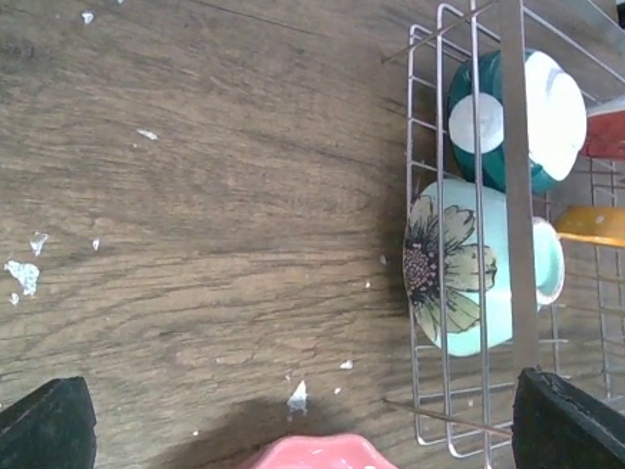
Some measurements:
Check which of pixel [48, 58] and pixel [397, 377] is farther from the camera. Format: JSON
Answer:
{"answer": "pixel [397, 377]"}
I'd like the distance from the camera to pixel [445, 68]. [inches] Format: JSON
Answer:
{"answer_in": 17.9}
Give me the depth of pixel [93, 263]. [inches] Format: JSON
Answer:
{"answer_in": 9.7}
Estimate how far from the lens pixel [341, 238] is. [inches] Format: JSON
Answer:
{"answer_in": 14.1}
